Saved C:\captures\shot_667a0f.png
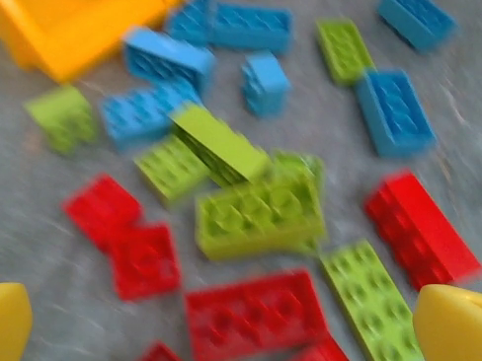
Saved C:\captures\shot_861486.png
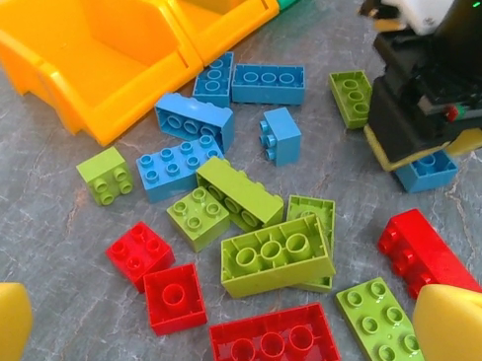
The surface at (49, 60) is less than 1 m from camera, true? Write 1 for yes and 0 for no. 1
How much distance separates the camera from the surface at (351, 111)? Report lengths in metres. 0.333
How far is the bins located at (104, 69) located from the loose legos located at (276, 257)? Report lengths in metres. 0.279
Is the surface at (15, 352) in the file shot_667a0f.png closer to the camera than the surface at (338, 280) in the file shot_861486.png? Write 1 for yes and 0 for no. 1
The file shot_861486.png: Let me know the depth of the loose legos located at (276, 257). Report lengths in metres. 0.230
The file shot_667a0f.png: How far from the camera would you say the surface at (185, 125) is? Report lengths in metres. 0.232
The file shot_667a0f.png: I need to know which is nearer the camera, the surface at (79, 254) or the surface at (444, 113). surface at (79, 254)
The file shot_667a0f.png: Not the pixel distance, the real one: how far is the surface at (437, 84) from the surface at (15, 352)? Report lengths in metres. 0.335
